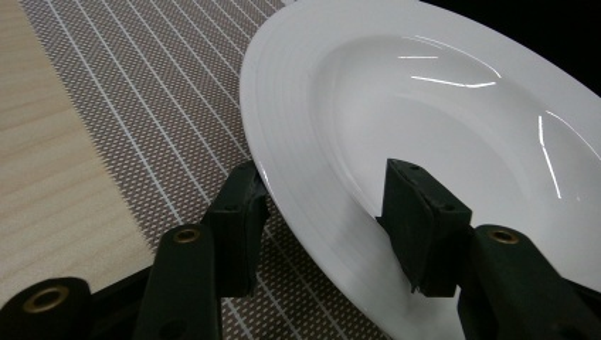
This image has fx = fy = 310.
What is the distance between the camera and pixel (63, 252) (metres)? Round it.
Roughly 0.10 metres from the viewpoint.

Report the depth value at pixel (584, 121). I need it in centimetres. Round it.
Its depth is about 17 centimetres.

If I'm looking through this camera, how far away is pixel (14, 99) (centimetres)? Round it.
13 centimetres or so.

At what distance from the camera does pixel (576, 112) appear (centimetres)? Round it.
It's about 18 centimetres away.

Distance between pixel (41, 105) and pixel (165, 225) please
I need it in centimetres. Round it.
The distance is about 8 centimetres.

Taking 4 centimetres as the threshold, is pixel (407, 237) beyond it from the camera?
yes

